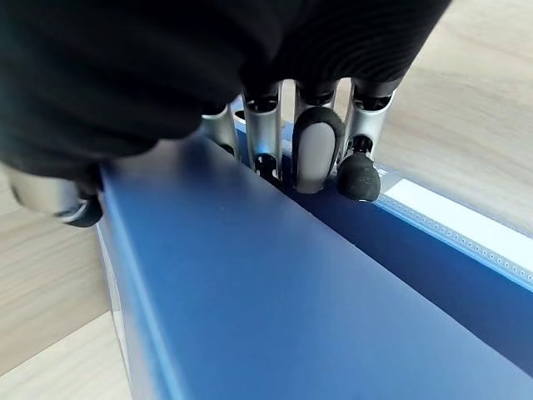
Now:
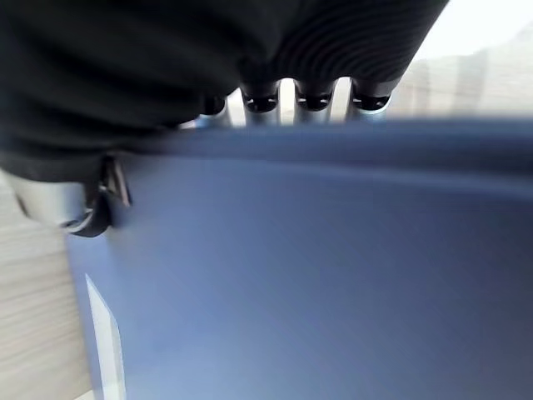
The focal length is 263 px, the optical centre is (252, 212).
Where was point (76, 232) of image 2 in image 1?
on the gripper
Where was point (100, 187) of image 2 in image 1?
on the gripper
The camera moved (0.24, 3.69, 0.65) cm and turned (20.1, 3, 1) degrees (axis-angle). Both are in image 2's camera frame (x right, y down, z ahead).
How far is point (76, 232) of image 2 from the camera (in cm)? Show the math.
Same point in image 1: it moves with the camera, so can't triangulate
Depth ≈ 9.7 cm
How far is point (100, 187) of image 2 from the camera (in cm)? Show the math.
Same point in image 1: it moves with the camera, so can't triangulate
Depth ≈ 9.5 cm
